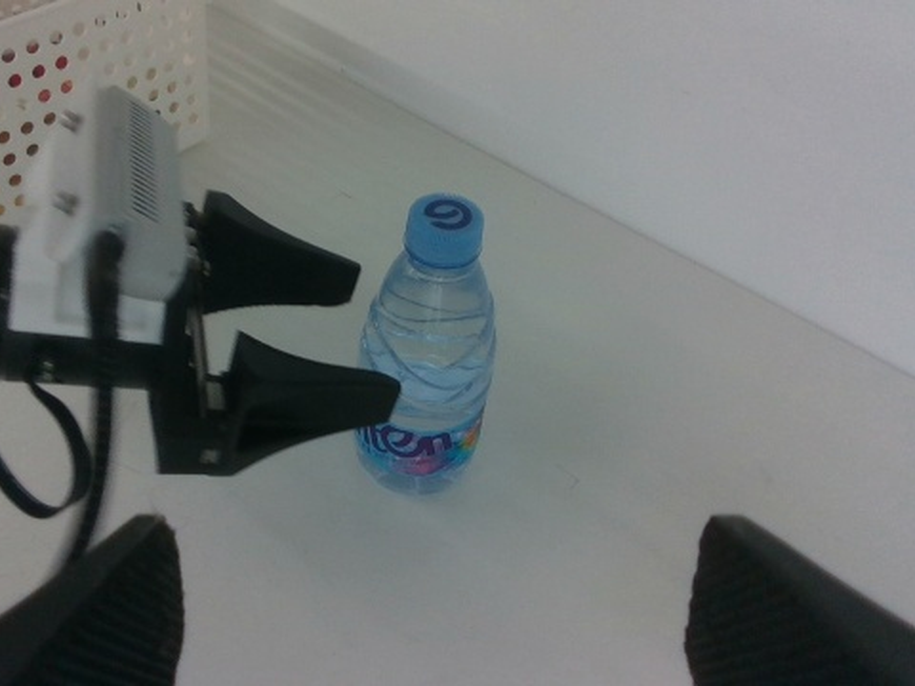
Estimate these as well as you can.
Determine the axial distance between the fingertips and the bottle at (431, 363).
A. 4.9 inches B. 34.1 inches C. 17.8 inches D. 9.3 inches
D
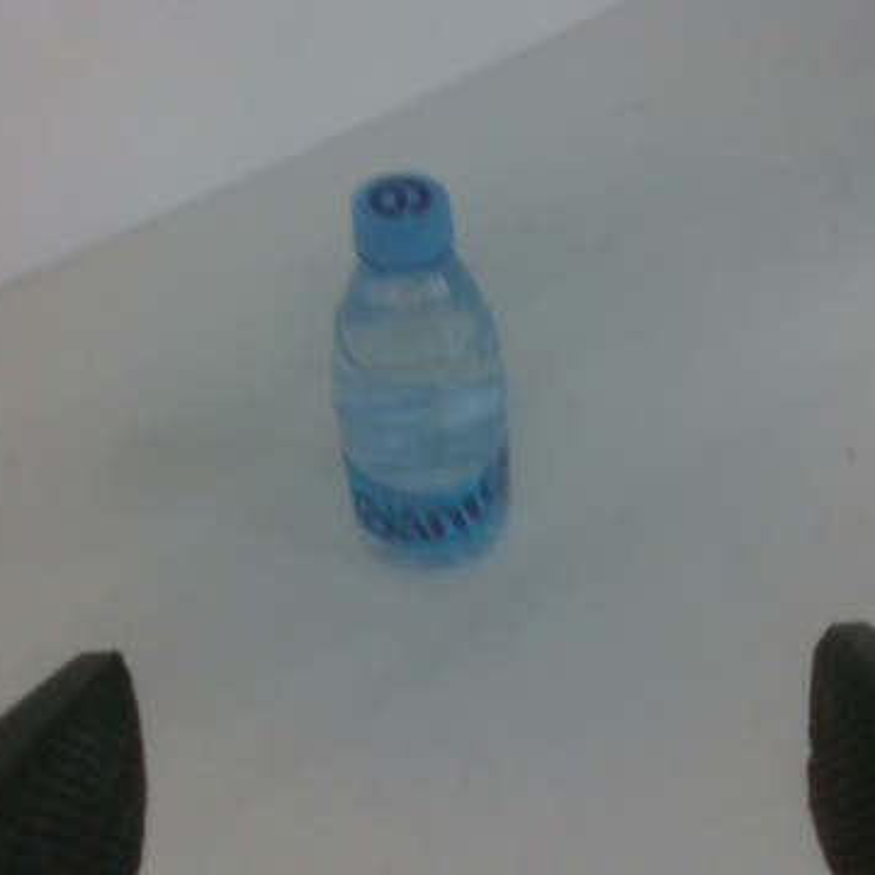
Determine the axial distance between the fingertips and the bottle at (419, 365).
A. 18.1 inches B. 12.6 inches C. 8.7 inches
C
